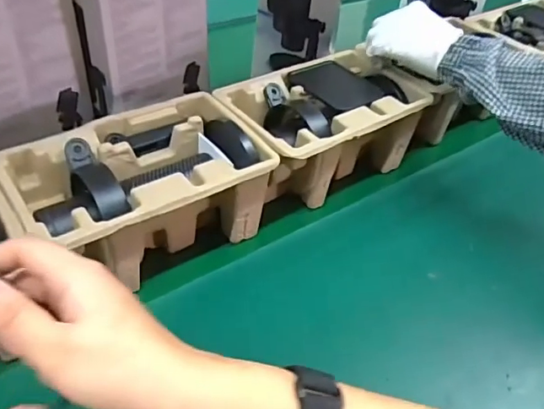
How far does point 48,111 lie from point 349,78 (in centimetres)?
35.7

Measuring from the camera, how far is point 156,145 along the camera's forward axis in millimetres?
529

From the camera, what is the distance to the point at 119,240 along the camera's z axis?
0.43m

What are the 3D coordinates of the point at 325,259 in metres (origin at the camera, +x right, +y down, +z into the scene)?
(0.054, 0.056, 0.513)

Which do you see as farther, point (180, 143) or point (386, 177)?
point (386, 177)

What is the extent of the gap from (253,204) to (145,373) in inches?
11.52

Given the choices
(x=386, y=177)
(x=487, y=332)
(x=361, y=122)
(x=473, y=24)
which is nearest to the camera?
(x=487, y=332)

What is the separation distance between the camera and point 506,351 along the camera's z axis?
1.514ft

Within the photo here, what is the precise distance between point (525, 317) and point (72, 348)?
1.399 feet

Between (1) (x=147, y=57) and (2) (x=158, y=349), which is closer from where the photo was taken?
(2) (x=158, y=349)

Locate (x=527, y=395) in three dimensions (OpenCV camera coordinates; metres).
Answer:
(0.219, 0.163, 0.429)

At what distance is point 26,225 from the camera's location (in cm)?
39.8

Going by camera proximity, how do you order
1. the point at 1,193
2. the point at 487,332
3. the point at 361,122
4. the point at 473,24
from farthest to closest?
the point at 473,24
the point at 361,122
the point at 487,332
the point at 1,193

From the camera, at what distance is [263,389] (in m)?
0.25

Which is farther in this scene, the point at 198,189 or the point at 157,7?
the point at 157,7

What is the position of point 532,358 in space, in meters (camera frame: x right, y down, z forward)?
(0.237, 0.140, 0.455)

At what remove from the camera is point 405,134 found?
24.54 inches

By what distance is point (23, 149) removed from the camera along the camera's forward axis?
1.527ft

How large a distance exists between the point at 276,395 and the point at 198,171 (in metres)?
0.25

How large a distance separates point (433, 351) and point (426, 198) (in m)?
0.22

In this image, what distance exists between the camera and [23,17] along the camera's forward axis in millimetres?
498

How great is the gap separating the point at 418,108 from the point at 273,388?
1.386 feet

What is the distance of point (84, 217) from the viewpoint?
1.338ft
